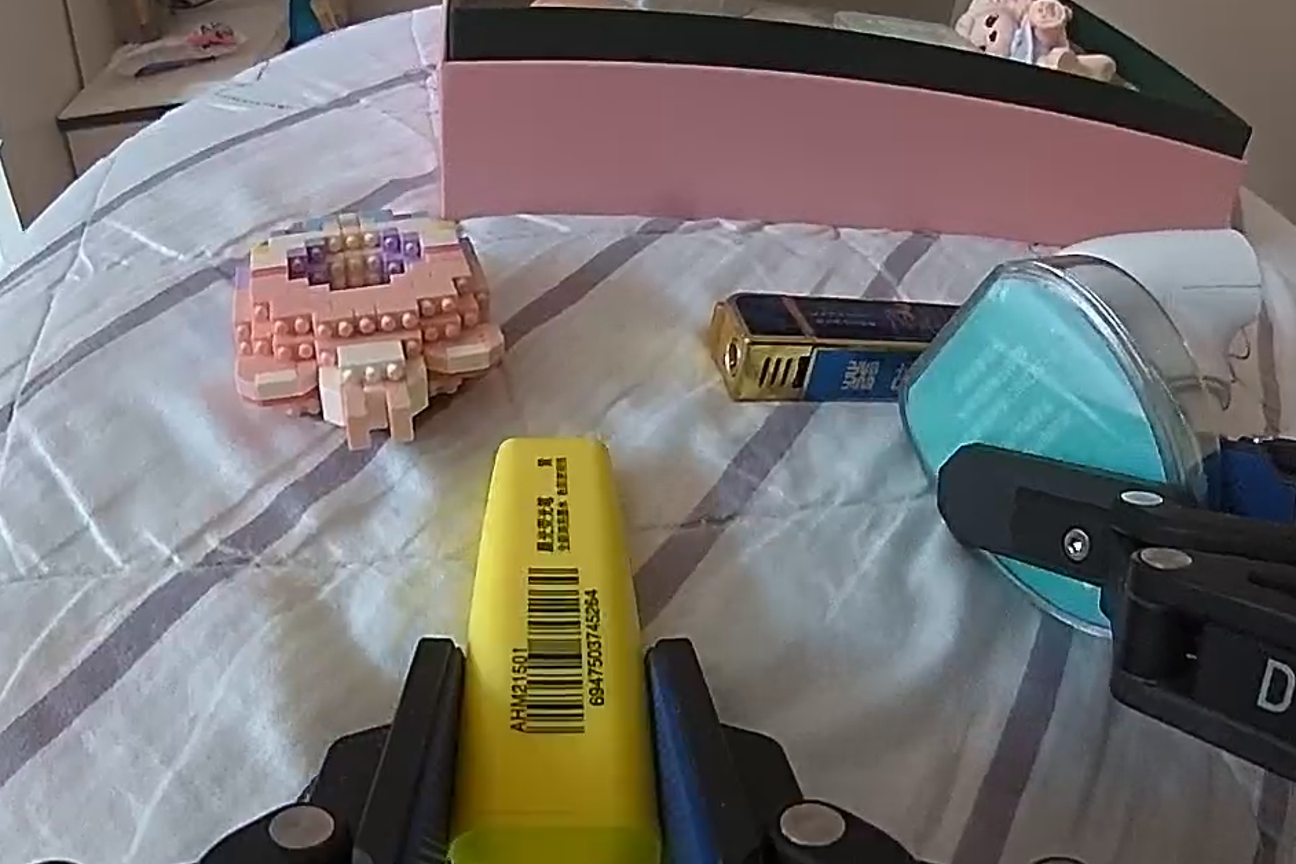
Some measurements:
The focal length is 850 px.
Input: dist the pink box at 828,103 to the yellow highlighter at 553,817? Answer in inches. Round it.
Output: 8in
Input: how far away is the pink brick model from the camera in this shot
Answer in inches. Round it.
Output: 6in
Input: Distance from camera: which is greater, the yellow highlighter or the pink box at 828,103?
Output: The pink box
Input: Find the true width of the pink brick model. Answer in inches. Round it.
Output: 2in
